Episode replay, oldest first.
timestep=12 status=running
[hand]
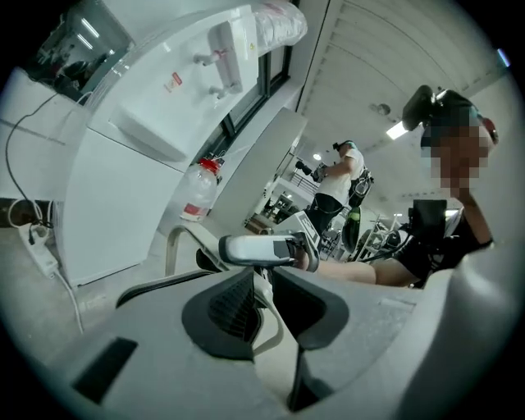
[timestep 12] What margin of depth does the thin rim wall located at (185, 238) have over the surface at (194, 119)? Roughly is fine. around 39 centimeters
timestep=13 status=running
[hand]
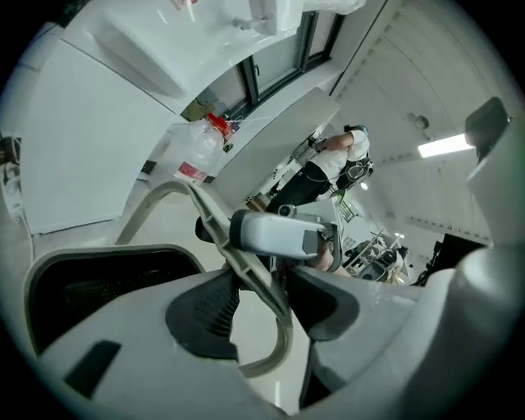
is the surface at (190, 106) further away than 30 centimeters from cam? yes
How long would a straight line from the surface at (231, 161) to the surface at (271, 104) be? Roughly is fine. around 85 centimeters
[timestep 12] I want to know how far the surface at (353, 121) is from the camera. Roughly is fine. around 190 centimeters
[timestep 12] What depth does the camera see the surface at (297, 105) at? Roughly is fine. around 219 centimeters
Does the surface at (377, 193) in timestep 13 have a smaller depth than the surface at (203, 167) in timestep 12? no
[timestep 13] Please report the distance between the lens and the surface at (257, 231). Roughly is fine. around 7 centimeters
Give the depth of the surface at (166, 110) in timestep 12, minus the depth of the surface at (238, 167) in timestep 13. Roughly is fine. -115 centimeters
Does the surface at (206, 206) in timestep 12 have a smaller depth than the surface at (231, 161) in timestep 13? yes
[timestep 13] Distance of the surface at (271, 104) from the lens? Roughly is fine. around 122 centimeters
